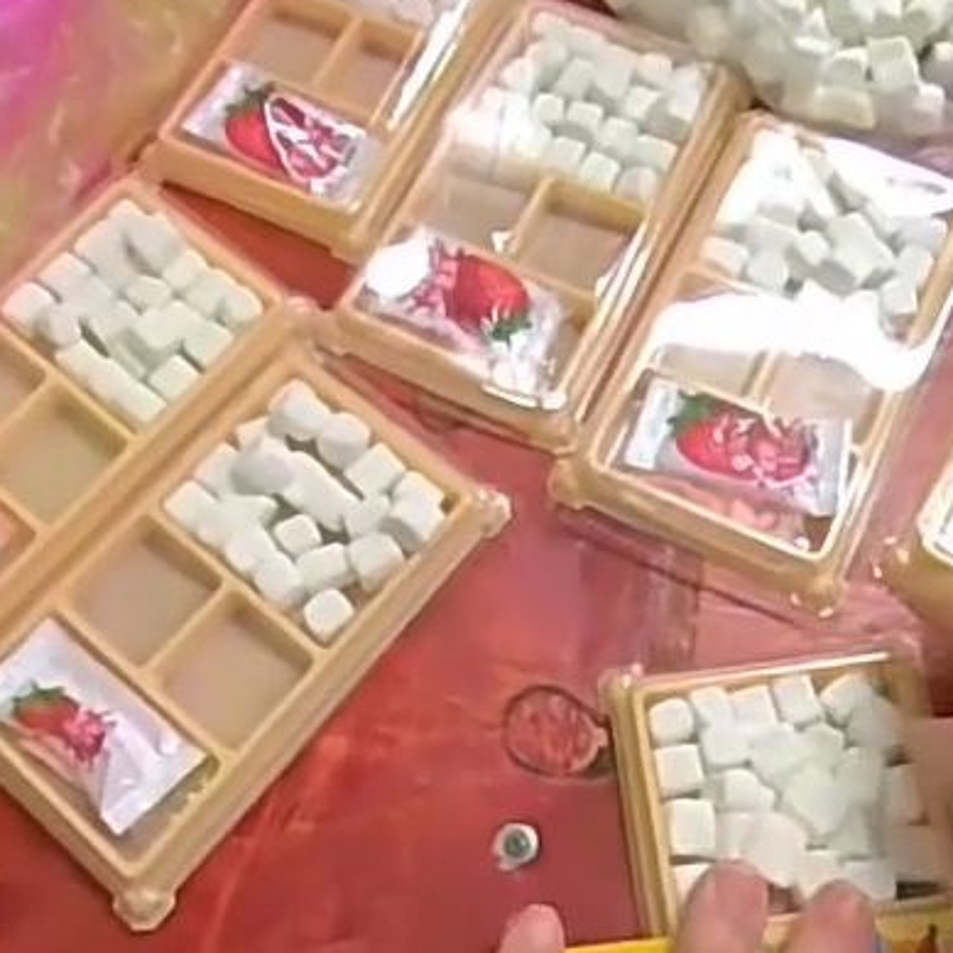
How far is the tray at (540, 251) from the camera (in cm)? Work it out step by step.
Edge pixels: (634, 28), (440, 398)
Real size ≈ 12.4 cm
Size in the image = √((634 - 440)² + (398 - 28)²) = 418 px
Focal length ≈ 1390 px
Distance = focal length × real size / size in the image = 1390 × 12.4 / 418 = 41.2 cm
